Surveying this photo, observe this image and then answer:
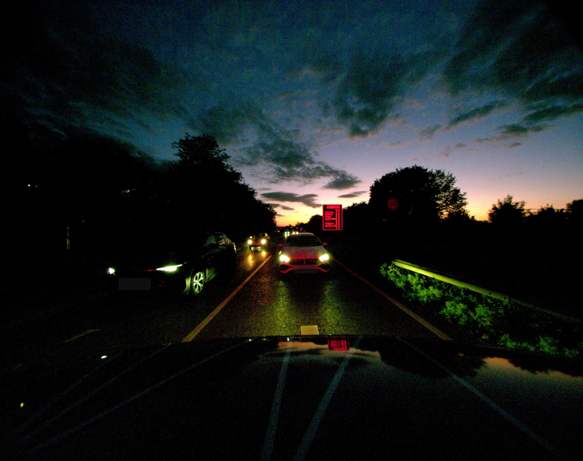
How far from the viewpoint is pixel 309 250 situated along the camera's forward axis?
764 cm

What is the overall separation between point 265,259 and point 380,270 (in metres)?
7.25

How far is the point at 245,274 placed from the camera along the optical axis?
8035mm

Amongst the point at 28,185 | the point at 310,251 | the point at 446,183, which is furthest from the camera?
the point at 446,183

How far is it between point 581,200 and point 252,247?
3548 inches

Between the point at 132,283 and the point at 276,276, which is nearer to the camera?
the point at 132,283

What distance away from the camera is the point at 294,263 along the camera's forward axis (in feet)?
21.5

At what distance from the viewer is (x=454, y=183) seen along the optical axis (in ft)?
95.8

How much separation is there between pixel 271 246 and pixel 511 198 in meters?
33.2

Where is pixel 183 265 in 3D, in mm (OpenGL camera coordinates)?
(-2490, -749, -4656)

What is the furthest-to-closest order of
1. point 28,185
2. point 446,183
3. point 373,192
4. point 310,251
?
1. point 373,192
2. point 446,183
3. point 28,185
4. point 310,251

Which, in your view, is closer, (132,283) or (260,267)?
(132,283)

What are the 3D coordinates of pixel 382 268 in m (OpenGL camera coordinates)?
(2.79, -1.12, -6.39)

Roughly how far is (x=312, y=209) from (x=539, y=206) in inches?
2452

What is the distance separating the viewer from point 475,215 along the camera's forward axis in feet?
204

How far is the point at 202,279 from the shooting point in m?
5.35

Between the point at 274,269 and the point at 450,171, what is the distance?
31.9 meters

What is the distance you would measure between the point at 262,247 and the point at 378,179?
27.9 metres

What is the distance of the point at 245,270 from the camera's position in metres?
9.10

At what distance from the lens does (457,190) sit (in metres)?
27.8

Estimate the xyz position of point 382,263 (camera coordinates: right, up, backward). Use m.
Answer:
(3.04, -1.05, -6.96)

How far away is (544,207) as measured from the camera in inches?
1924
